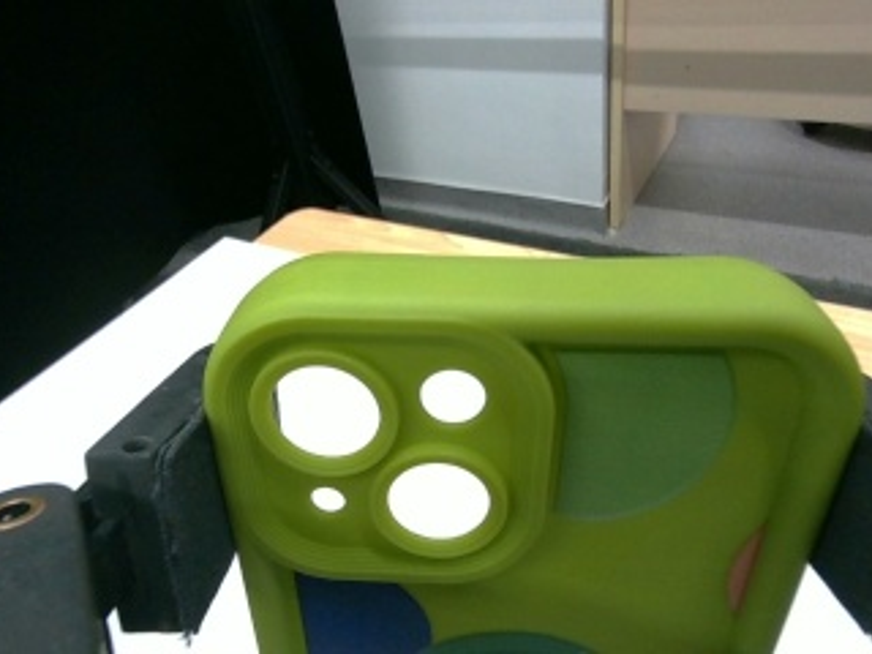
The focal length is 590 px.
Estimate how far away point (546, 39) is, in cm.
132.6
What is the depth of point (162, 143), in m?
1.361
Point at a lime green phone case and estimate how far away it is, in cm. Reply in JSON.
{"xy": [535, 440], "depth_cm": 7.4}
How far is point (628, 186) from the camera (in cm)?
157.0
